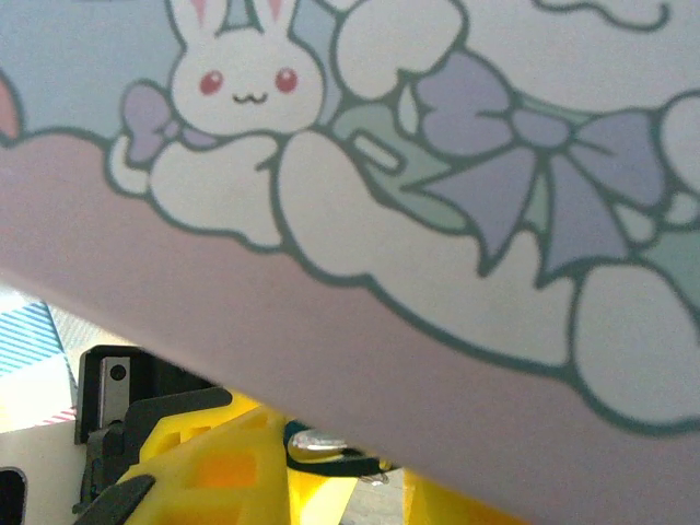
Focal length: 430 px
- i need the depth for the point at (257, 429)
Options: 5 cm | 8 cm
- 8 cm
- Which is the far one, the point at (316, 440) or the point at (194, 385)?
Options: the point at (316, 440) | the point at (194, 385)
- the point at (194, 385)
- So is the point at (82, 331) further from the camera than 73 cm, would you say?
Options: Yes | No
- No
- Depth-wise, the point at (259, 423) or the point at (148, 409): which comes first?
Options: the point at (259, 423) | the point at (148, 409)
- the point at (259, 423)
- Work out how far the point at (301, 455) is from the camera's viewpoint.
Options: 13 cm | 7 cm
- 7 cm
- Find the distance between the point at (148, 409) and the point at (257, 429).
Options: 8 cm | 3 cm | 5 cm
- 8 cm
